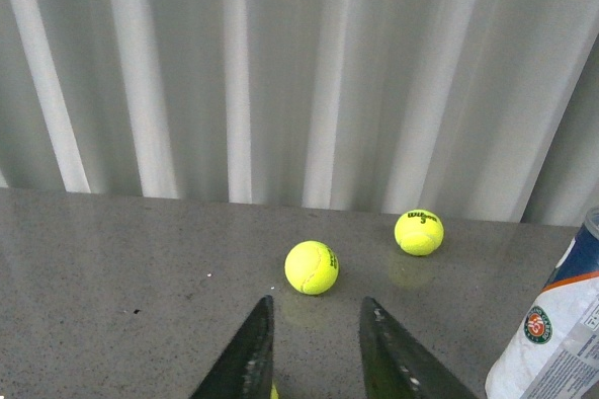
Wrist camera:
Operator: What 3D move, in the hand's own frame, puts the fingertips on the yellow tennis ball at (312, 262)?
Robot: 3.7 centimeters to the right; 21.1 centimeters down; 32.4 centimeters forward
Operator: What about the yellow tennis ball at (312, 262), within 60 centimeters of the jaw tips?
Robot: Yes
